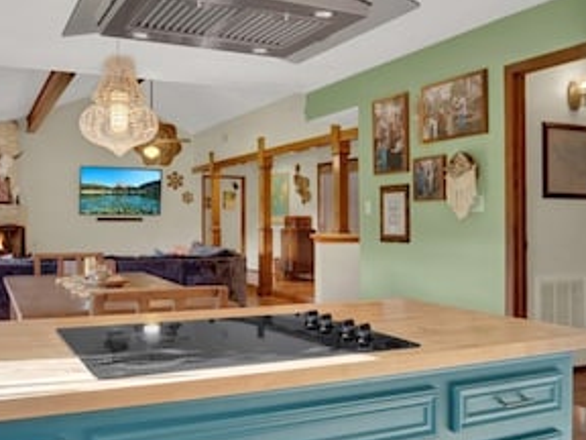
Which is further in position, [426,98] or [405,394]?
[426,98]

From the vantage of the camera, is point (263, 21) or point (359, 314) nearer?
point (263, 21)

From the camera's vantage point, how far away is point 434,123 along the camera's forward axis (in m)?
4.60

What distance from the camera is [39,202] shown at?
10.2 meters

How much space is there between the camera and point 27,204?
10.1 metres

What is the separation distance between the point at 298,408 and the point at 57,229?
9940mm

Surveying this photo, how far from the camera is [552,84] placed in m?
4.59

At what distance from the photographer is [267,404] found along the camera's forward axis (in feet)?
4.14

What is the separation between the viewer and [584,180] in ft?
15.3

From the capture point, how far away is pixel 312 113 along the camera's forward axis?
647cm

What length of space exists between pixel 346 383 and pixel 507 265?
3.00 m

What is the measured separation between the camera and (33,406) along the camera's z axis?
101cm

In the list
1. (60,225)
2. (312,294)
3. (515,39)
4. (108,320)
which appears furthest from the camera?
(60,225)

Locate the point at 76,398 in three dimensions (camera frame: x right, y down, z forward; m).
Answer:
(-0.39, 0.32, 1.04)

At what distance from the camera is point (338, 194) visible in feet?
22.3

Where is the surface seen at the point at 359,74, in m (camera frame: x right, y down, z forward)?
(0.57, -1.30, 5.55)

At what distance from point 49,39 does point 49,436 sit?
3854mm

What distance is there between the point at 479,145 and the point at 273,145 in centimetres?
420

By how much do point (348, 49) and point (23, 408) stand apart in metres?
4.20

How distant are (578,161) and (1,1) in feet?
13.4

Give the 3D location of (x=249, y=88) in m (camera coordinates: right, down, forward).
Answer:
(-0.48, -1.38, 6.40)

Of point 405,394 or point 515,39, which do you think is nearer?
point 405,394

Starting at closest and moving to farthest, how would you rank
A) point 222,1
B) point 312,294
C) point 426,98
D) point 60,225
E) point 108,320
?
point 222,1 < point 108,320 < point 426,98 < point 312,294 < point 60,225
